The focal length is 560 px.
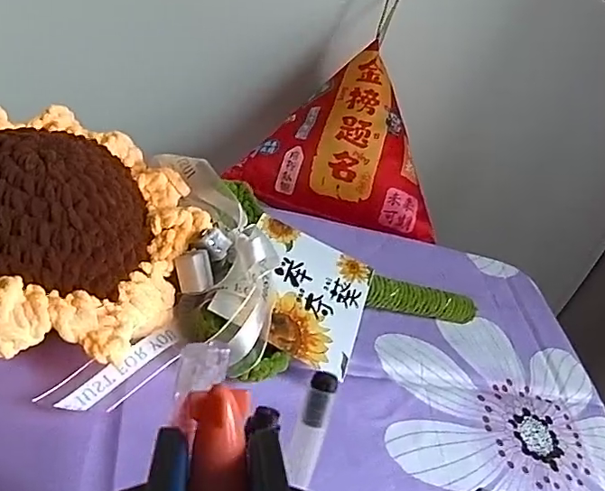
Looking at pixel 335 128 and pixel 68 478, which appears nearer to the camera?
pixel 68 478

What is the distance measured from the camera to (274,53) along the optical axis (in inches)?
23.42

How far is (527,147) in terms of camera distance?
73.1 centimetres

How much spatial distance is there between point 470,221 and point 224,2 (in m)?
0.464

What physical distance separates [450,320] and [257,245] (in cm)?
20.3

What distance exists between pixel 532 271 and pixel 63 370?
2.638 feet

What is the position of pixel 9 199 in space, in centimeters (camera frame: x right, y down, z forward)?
(-15.0, -2.7, 25.8)

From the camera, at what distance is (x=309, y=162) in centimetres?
53.8

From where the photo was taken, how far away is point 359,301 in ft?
1.219

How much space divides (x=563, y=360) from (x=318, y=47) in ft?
1.350

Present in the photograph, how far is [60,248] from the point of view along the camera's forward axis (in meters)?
0.265

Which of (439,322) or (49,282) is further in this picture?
(439,322)

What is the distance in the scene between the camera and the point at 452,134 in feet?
2.291

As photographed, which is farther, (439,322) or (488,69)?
(488,69)

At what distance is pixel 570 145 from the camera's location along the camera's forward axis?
0.738 metres

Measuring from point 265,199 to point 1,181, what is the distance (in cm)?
31.4

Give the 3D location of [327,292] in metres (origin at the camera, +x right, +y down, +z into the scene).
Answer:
(0.016, 0.031, 0.364)

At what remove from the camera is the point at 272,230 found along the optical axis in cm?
38.6

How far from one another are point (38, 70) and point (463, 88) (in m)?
0.504

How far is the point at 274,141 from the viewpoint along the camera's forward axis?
557 mm

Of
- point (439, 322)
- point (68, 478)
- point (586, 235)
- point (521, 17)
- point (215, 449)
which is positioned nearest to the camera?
point (215, 449)

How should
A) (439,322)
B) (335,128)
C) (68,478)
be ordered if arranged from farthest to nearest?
(335,128), (439,322), (68,478)

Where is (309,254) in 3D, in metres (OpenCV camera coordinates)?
(0.005, 0.006, 0.382)
